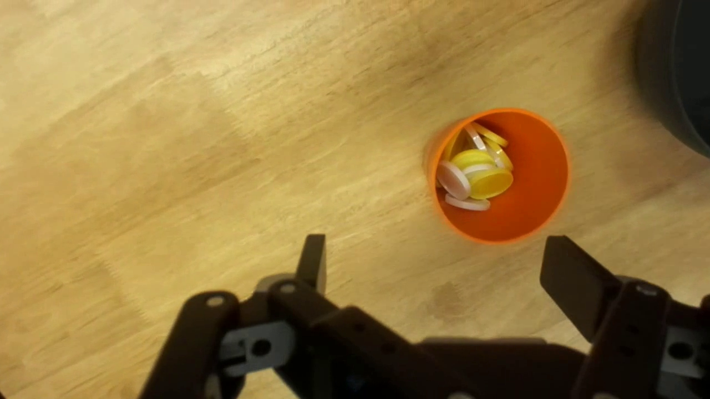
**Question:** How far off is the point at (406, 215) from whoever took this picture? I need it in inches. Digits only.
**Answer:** 12.7

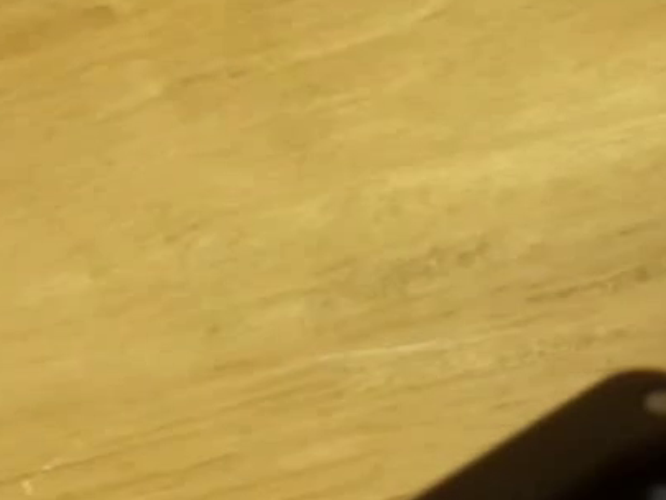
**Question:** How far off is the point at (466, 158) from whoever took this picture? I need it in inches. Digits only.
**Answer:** 9.7

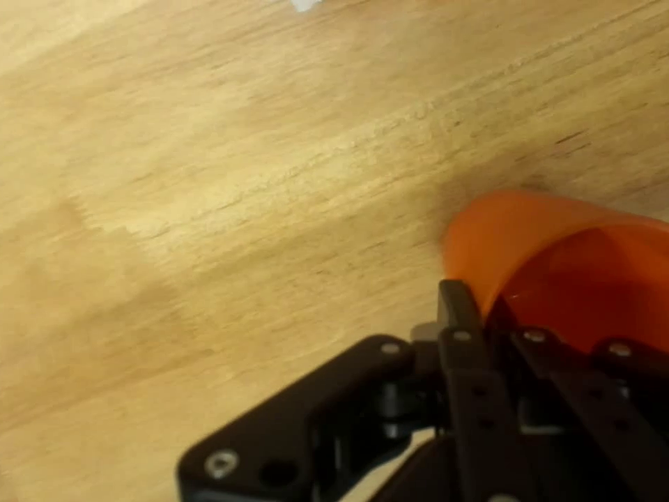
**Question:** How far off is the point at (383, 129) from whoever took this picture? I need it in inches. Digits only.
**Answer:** 8.7

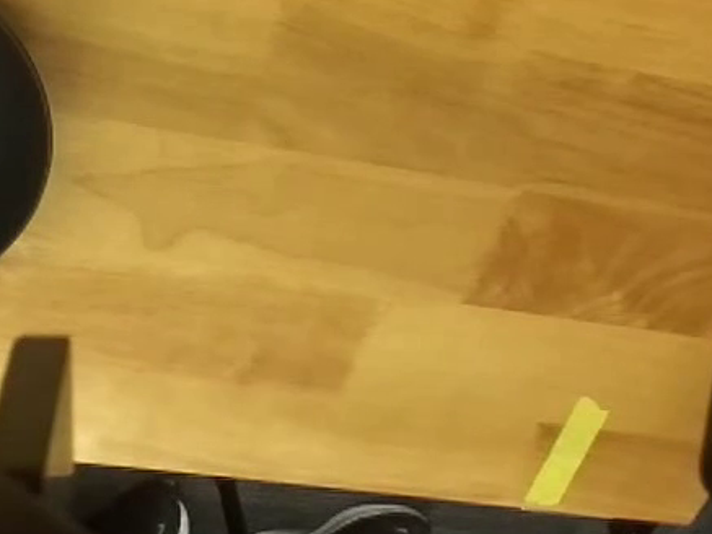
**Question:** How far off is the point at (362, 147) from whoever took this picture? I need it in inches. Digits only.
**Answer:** 24.4

